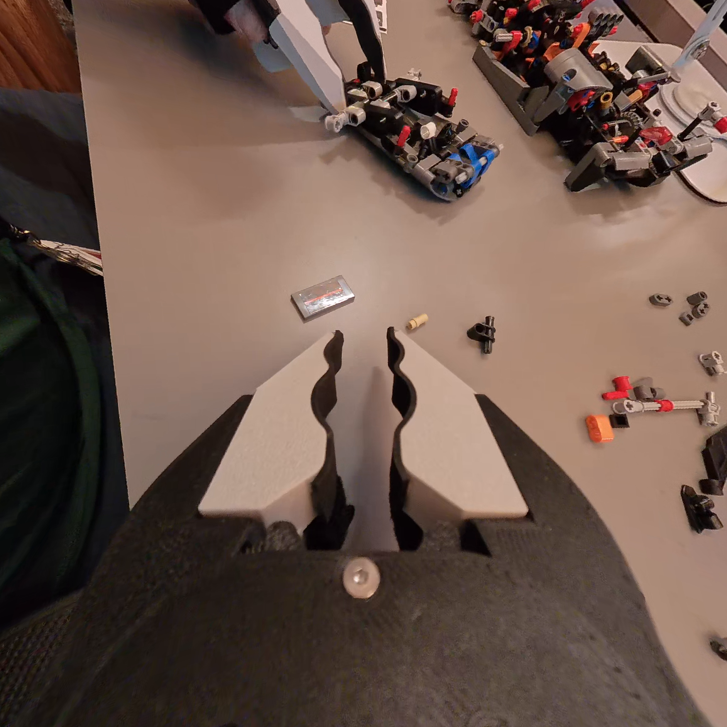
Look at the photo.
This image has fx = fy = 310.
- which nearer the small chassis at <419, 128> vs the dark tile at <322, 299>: the dark tile
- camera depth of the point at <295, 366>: 10.5 cm
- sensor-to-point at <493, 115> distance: 26.4 cm
